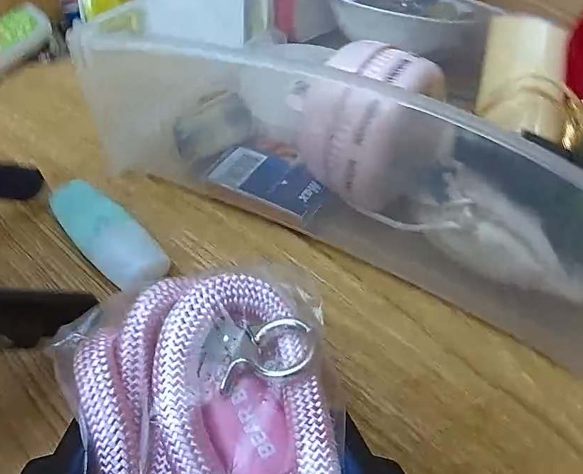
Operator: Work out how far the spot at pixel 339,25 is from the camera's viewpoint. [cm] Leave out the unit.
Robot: 26.3
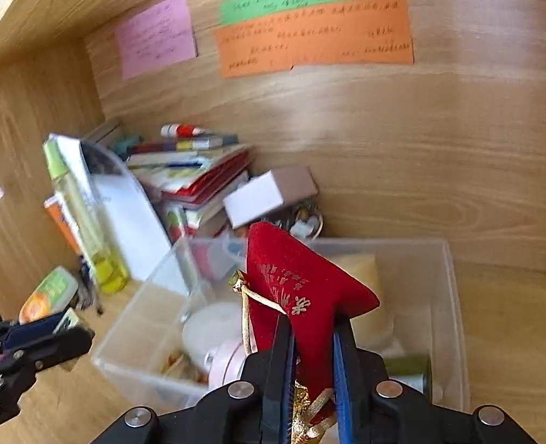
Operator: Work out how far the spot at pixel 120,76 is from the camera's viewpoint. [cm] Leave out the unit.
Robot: 42.5
